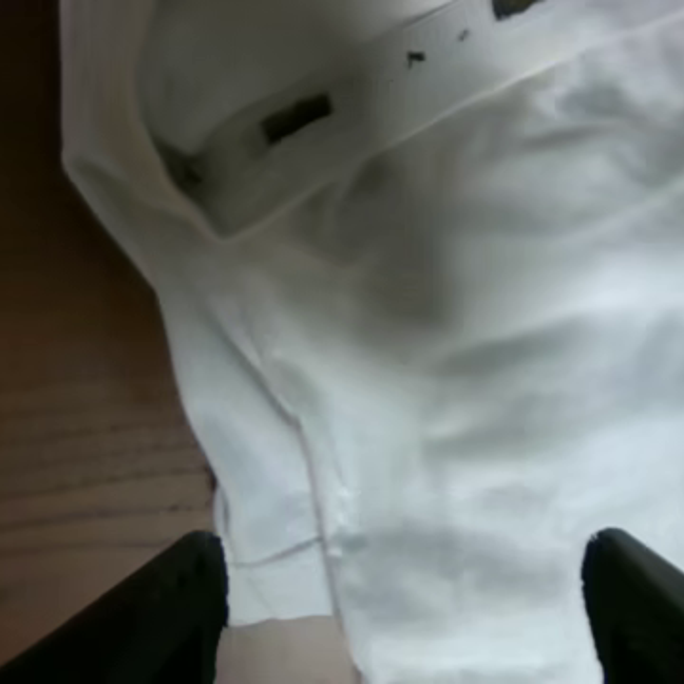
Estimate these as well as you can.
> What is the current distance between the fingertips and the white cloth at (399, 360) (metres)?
The white cloth is 0.074m away.
